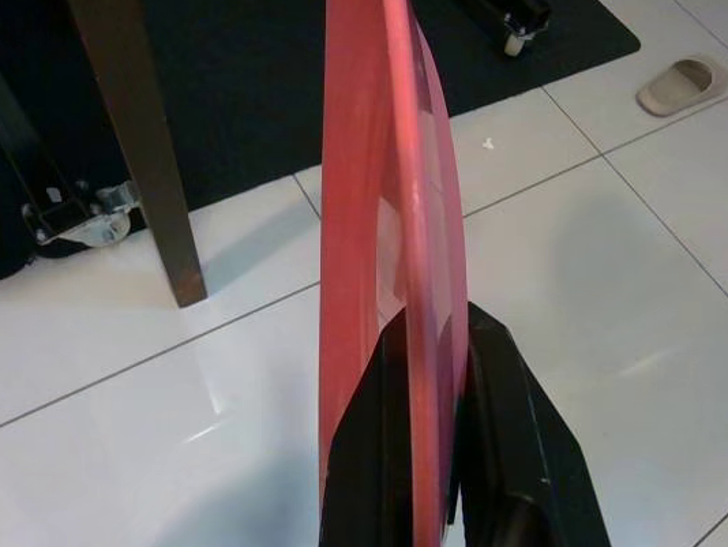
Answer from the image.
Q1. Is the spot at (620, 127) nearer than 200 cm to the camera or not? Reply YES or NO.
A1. YES.

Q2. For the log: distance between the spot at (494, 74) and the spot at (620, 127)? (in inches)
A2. 10.6

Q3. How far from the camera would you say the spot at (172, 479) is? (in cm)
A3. 66.2

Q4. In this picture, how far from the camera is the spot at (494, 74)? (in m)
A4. 1.036

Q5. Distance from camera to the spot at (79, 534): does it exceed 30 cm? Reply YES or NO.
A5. YES.

